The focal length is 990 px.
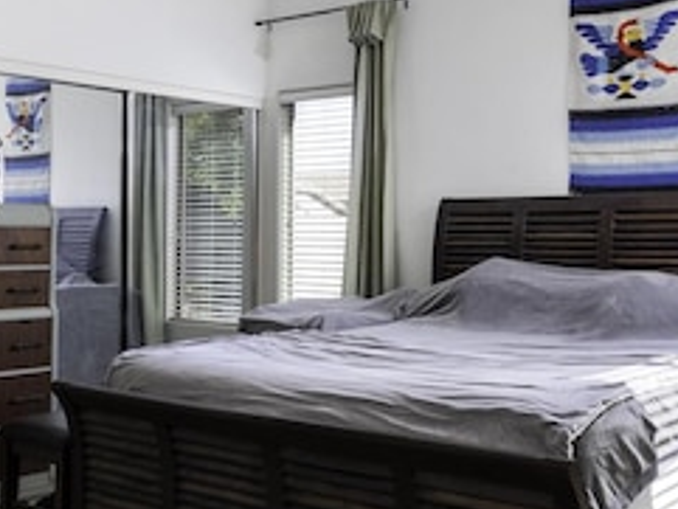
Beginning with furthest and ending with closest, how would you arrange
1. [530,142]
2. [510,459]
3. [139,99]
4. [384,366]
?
1. [139,99]
2. [530,142]
3. [384,366]
4. [510,459]

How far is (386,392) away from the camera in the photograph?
2.70 metres

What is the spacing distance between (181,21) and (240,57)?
1.53 feet

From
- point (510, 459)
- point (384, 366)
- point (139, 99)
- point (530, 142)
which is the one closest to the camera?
point (510, 459)

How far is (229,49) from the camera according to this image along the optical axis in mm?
6217

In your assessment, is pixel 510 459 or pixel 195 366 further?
pixel 195 366

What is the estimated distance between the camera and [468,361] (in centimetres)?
330

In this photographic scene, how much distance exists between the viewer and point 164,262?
6.41 meters

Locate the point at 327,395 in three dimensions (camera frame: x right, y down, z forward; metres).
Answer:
(-0.02, 0.39, 2.80)

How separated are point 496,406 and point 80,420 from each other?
5.45 feet

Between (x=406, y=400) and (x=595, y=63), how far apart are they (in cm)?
278

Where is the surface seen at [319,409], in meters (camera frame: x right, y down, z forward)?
(-0.04, 0.43, 2.79)

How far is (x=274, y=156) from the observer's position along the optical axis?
6330mm

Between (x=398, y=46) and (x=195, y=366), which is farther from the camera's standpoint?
(x=398, y=46)

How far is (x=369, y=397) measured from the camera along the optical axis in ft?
8.90

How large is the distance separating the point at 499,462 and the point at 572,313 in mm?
1819

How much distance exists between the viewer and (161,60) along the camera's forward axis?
5862mm

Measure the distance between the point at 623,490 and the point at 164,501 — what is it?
153 cm

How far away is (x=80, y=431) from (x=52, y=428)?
0.63ft

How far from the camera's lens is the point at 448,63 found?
5447mm

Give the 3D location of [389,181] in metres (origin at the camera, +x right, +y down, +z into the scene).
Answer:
(0.30, -0.41, 5.57)

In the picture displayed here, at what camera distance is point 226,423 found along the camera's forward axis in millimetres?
2968

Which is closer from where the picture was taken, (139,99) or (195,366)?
(195,366)
